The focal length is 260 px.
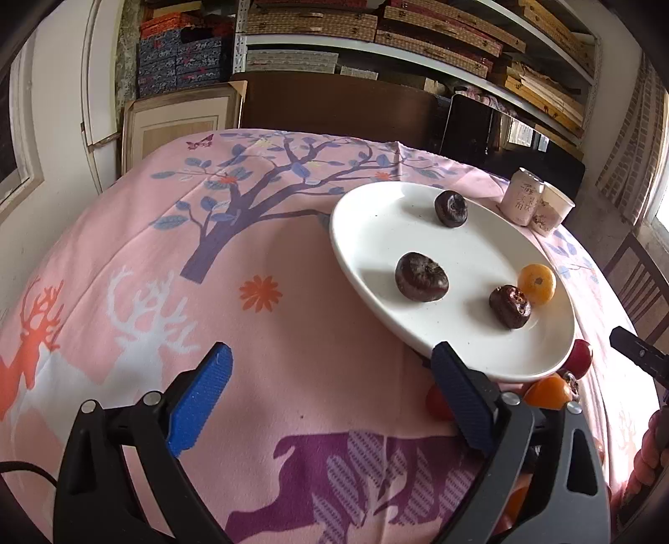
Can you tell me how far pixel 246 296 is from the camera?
181mm

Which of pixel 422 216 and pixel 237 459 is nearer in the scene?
pixel 237 459

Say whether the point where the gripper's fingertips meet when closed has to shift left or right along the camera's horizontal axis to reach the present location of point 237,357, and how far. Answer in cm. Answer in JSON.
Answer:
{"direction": "left", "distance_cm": 5.8}

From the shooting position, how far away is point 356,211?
0.240 metres

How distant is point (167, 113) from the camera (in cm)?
80.8

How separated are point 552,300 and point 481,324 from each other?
0.361 ft

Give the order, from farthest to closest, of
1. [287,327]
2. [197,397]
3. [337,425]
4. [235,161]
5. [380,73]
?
[380,73] > [235,161] > [287,327] > [337,425] > [197,397]

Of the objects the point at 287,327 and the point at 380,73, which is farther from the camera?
the point at 380,73

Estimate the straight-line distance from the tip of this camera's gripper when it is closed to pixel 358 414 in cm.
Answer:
4.8

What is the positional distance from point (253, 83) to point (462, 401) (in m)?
1.202

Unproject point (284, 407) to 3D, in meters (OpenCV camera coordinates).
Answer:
(-0.026, 0.074, 0.130)

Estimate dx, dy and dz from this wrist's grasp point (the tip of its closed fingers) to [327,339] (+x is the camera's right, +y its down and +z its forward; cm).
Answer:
(-0.2, 0.7, 3.5)

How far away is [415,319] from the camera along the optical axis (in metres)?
0.175

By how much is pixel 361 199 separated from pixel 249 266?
5.03 inches

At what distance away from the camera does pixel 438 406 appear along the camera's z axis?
4.89 inches

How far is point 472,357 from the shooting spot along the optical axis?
0.510ft

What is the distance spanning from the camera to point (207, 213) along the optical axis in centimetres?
24.6

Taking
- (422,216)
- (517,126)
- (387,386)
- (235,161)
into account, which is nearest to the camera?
(387,386)

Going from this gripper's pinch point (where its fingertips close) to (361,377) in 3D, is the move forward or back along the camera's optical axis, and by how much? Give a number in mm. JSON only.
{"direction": "forward", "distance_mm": 19}

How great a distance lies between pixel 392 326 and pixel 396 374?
0.041m

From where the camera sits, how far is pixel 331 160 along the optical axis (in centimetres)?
39.0

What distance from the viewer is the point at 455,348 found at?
0.160 m

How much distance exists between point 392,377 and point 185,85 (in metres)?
1.410

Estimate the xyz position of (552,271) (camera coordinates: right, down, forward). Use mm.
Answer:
(252, -5, 211)

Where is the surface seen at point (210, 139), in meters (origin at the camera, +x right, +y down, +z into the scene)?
(-0.242, -0.273, 0.422)

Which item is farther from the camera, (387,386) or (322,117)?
(322,117)

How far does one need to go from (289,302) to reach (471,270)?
17.6 centimetres
